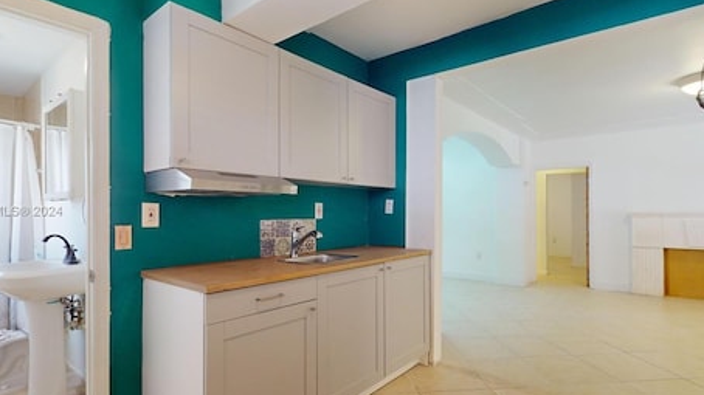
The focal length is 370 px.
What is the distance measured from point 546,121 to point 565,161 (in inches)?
50.6

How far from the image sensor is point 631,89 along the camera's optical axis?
384 cm

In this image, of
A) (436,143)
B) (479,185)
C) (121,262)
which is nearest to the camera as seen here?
(121,262)

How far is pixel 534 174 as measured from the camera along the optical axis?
20.6 ft

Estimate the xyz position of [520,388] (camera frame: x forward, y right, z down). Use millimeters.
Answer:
(2344, 1118, 1268)

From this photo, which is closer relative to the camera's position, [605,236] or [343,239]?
[343,239]

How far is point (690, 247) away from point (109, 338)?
21.3 ft

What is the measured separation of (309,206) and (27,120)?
271 cm

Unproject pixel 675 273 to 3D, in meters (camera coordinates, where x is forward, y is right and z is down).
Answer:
(5.01, 4.56, 1.08)

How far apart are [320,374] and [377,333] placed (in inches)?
19.9

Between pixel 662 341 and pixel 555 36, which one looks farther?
pixel 662 341

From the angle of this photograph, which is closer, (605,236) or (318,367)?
(318,367)

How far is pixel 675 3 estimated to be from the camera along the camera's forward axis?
6.20 ft

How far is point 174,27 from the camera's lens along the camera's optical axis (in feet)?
5.60

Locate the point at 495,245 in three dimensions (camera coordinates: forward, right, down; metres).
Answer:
(6.00, 2.40, 0.82)

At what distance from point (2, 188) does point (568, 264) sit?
925 centimetres

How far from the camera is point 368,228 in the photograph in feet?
10.5

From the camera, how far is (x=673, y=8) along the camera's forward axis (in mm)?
1890

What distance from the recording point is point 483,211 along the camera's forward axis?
246 inches

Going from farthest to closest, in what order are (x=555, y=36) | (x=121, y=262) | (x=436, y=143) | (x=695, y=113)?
1. (x=695, y=113)
2. (x=436, y=143)
3. (x=555, y=36)
4. (x=121, y=262)

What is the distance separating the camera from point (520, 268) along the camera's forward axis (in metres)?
5.69

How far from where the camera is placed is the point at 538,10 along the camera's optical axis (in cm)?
232

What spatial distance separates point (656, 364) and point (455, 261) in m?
3.84
